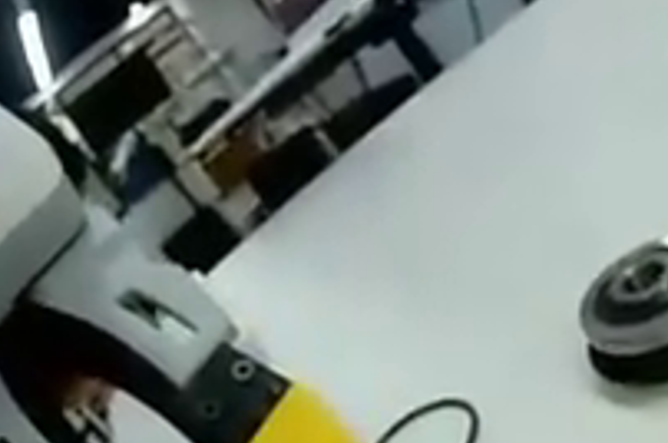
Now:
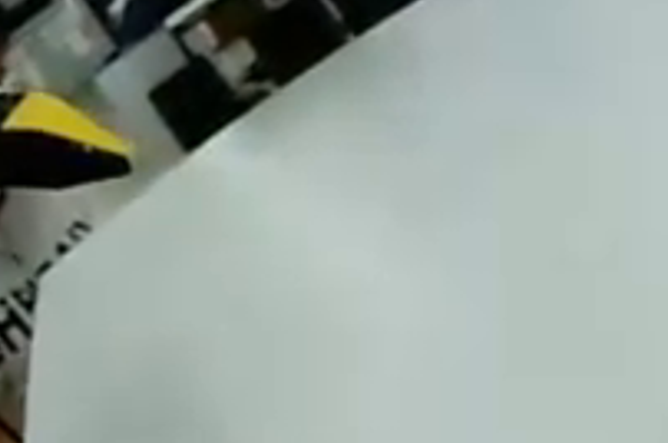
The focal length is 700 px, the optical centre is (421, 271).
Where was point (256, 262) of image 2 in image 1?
[301, 303]
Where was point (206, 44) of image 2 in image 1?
[211, 195]
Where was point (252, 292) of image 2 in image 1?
[302, 320]
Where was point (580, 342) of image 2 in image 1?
[539, 271]
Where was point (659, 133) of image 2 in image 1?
[587, 144]
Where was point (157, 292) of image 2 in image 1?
hidden
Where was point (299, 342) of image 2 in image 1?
[344, 334]
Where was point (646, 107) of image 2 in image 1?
[578, 131]
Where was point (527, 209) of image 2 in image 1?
[498, 213]
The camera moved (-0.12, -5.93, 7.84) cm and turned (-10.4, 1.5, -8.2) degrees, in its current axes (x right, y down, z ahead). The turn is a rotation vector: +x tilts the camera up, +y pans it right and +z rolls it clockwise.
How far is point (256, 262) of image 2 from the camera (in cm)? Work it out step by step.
Match in image 1: (301, 303)
Lens distortion: small
With the camera's turn undone = (301, 303) rotated by (10.4, -1.5, 8.2) degrees = (286, 156)
Shift in y = 156 − 262 = -106 px
Pixels from centre = 156 − 271 = -115 px
Depth = (focal length × move down − pixels from centre × move ahead) ÷ shift = (700 × (-5.93) − (-115) × 7.84) ÷ (-106) = (-4151 − (-901.6)) ÷ (-106) = -3249.4 ÷ (-106) = 30.7 cm
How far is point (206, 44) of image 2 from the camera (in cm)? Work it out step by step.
Match in image 1: (211, 195)
Lens distortion: too large to triangulate
Depth ≈ 369.9 cm
